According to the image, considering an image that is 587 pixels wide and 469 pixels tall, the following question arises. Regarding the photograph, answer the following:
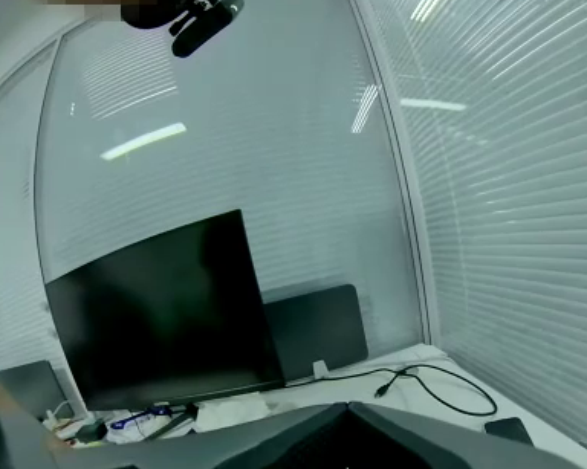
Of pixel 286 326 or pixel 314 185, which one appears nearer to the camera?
pixel 286 326

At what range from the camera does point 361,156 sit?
0.673 meters

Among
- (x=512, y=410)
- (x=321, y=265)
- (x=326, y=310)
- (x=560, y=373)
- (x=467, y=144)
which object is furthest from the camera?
(x=321, y=265)

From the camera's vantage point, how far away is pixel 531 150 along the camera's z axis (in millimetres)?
259

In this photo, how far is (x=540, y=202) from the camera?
0.826 feet

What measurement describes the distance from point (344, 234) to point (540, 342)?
1.784ft

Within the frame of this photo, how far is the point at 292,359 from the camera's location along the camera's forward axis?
1.909ft

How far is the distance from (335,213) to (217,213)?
0.326 metres

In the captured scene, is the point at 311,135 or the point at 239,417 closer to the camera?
the point at 239,417

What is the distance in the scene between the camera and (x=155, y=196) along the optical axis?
0.669 metres

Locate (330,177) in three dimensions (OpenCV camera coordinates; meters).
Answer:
(0.103, -0.164, 0.669)

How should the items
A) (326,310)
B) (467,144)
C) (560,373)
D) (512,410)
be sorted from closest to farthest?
1. (560,373)
2. (512,410)
3. (467,144)
4. (326,310)

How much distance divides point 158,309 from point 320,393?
1.420 feet

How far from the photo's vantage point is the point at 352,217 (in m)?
0.657

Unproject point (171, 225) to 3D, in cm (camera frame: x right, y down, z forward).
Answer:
(-34.5, -3.5, 66.1)

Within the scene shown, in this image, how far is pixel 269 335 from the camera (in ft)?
1.422

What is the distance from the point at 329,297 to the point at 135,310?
0.464 metres

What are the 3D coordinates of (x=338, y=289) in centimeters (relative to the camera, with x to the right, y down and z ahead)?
(11.7, 14.4, 59.3)

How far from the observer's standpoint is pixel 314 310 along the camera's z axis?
59.1cm

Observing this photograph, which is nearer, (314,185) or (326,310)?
(326,310)

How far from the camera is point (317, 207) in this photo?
2.170 feet

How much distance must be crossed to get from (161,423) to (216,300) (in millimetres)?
421

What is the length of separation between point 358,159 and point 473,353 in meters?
0.642
